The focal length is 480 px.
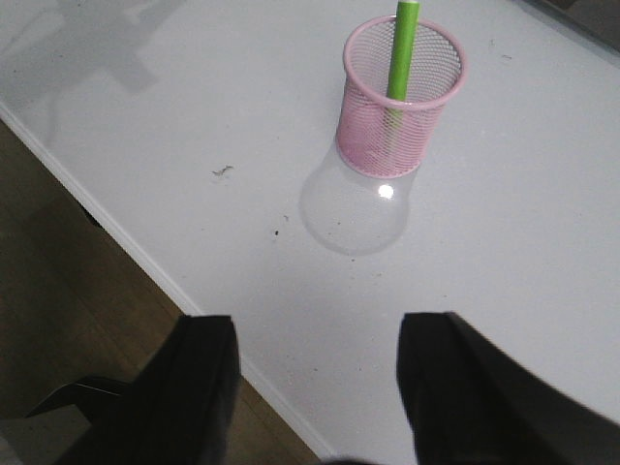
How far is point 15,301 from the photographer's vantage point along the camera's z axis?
1.152m

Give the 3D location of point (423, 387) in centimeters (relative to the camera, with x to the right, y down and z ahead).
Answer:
(2.2, 3.2, 9.1)

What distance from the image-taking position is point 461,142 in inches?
17.20

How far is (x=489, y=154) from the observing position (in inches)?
17.04

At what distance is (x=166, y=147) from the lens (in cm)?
41.9

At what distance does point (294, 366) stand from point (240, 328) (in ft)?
0.156

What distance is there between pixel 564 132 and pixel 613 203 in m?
0.080

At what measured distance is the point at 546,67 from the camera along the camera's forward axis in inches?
19.11

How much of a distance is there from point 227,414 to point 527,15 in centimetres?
55.5

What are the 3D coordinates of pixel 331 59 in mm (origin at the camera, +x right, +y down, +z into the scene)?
(25, -161, 477)

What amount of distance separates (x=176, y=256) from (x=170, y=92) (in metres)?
0.167

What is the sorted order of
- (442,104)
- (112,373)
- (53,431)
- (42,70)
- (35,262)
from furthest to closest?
(35,262) → (112,373) → (53,431) → (42,70) → (442,104)

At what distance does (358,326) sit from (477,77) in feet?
0.926

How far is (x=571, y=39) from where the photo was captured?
0.507 metres

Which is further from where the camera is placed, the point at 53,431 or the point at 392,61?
the point at 53,431

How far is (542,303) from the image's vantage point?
370 mm

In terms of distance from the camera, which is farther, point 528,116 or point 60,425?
point 60,425

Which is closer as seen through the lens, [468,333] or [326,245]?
[468,333]

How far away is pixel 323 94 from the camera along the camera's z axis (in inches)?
17.95

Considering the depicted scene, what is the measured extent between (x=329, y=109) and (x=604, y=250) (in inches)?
10.32

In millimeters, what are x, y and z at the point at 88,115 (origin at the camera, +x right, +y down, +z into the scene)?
(-196, -95, 431)

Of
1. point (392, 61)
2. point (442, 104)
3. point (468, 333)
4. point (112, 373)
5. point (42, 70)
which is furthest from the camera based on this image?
point (112, 373)

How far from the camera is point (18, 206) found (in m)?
1.266
